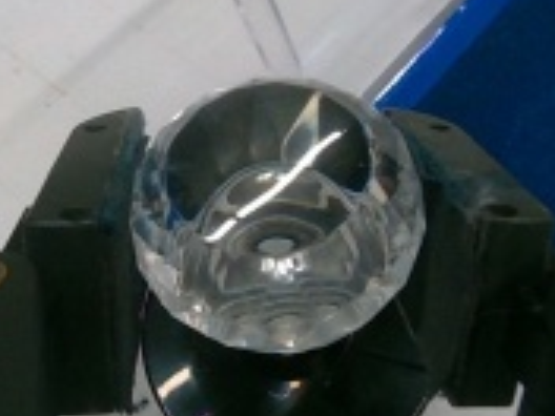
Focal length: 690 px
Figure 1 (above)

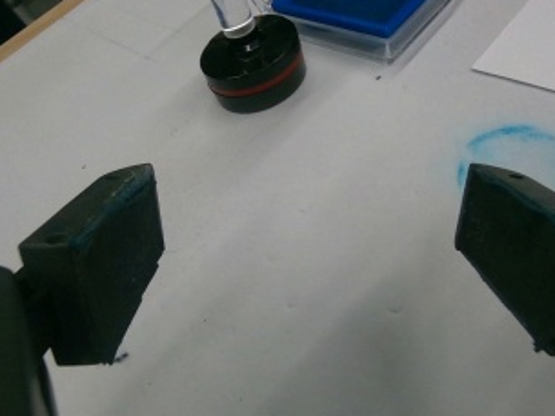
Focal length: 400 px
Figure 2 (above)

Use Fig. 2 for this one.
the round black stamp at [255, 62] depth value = 19.0 centimeters
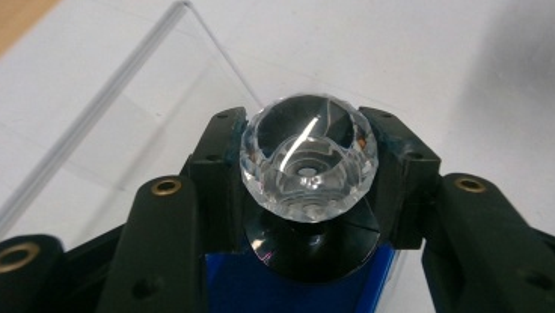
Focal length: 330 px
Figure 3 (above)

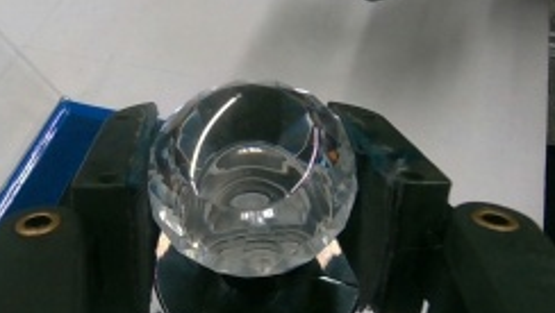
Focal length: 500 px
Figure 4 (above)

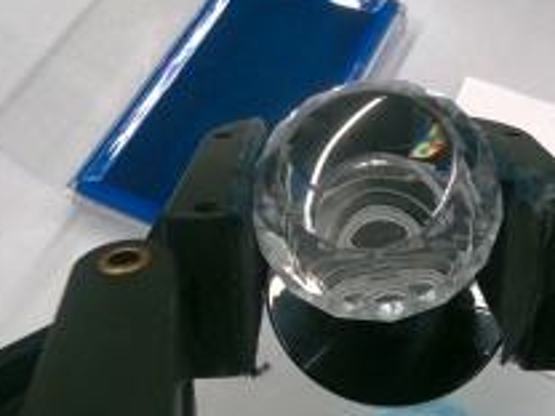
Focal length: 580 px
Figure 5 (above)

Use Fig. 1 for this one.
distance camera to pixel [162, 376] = 10.8 centimeters
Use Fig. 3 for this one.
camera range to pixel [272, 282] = 15.4 centimeters
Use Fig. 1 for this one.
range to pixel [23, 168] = 17.7 centimeters
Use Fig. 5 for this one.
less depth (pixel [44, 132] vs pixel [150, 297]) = pixel [150, 297]
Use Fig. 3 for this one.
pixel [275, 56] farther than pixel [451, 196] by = 15.9 centimeters
